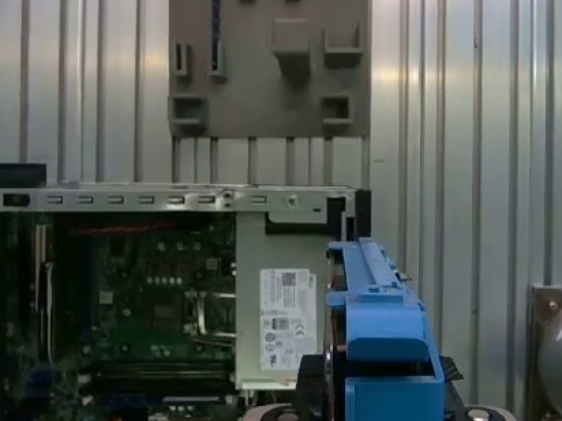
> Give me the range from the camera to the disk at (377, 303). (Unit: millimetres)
Roughly 139 mm
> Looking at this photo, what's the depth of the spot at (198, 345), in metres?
Roughly 0.573 m
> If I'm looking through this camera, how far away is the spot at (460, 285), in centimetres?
Roughly 56.8 cm
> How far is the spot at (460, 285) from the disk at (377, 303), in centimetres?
Roughly 46.4 cm
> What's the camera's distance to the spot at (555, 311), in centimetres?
Roughly 55.0 cm
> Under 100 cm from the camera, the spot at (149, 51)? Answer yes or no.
Yes
